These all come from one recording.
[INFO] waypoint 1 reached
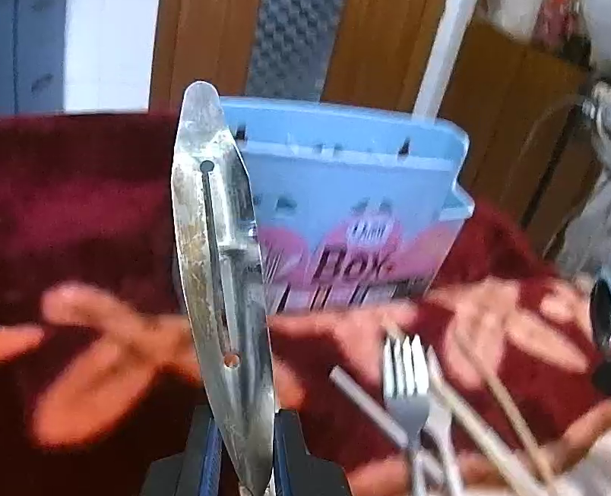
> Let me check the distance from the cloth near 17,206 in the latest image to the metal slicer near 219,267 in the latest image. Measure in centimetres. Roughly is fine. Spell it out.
Twenty-eight centimetres.
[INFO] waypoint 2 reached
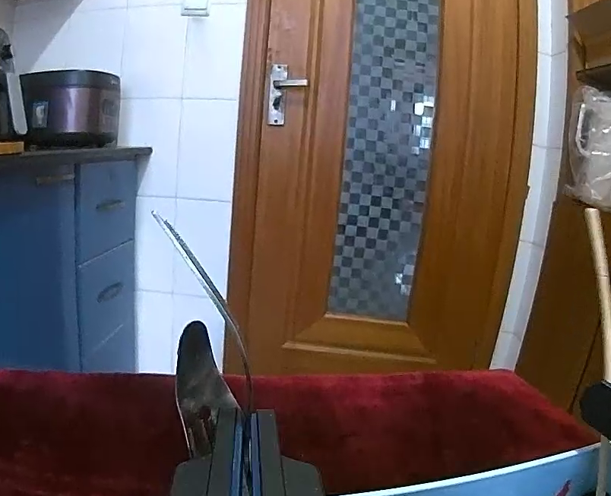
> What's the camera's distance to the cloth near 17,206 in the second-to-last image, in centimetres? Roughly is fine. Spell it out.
Thirty-one centimetres.
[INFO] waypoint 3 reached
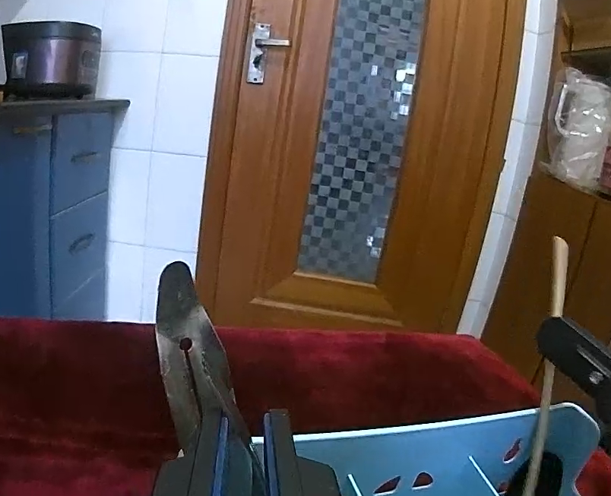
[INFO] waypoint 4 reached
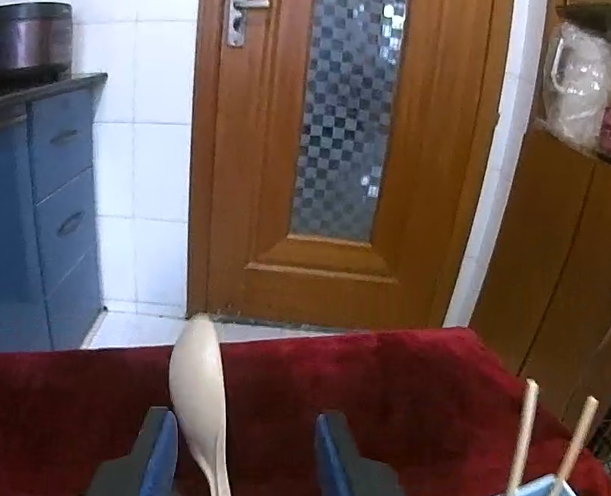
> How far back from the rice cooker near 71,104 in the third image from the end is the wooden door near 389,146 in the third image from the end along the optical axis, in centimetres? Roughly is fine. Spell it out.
Twenty-eight centimetres.
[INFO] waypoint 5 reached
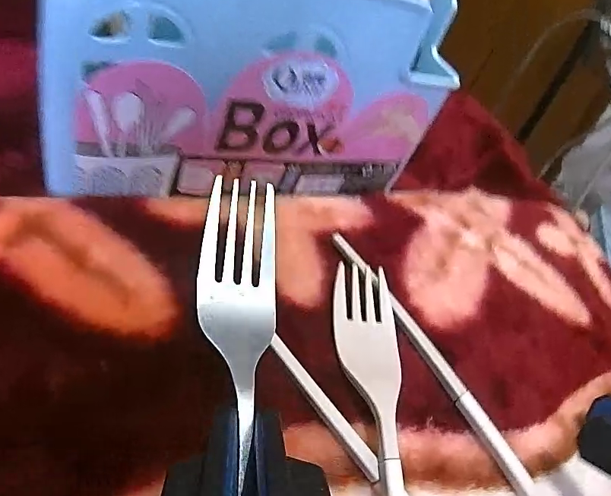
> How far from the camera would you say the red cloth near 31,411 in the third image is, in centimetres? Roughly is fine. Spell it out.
Twenty-seven centimetres.
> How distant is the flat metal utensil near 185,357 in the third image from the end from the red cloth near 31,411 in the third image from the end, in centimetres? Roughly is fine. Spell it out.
Twenty-two centimetres.
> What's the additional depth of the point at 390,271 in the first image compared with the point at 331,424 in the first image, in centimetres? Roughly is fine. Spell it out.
Eight centimetres.
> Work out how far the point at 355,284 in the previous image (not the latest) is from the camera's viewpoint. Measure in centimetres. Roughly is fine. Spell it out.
One hundred forty-eight centimetres.
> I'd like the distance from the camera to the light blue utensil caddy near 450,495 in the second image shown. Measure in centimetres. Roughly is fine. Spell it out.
Fifteen centimetres.
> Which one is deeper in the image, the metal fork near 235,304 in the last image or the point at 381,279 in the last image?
The point at 381,279 in the last image.
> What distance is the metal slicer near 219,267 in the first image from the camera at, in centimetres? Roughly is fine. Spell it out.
Twelve centimetres.
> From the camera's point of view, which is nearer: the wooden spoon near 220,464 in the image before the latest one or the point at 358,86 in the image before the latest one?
The wooden spoon near 220,464 in the image before the latest one.
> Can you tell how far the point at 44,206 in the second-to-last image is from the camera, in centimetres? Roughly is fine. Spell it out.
Ninety-seven centimetres.
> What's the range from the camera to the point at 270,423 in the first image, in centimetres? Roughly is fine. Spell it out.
Eleven centimetres.
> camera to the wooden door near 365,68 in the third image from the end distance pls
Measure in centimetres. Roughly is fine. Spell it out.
One hundred twenty-eight centimetres.
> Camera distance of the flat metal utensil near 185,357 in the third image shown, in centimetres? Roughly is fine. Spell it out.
Thirteen centimetres.
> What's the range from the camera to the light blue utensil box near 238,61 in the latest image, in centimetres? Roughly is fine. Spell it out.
Sixteen centimetres.
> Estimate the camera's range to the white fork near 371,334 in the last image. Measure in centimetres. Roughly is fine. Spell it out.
Seventeen centimetres.
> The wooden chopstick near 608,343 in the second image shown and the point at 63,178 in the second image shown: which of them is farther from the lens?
The point at 63,178 in the second image shown.
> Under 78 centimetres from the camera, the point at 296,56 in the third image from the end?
Nope.
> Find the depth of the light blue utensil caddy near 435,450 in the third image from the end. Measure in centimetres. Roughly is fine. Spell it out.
Eighteen centimetres.
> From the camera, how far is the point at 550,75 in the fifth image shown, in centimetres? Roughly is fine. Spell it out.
Seventy-nine centimetres.
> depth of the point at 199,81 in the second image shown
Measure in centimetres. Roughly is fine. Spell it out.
One hundred twenty-eight centimetres.
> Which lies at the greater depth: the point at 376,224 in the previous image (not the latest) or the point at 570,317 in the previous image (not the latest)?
The point at 376,224 in the previous image (not the latest).
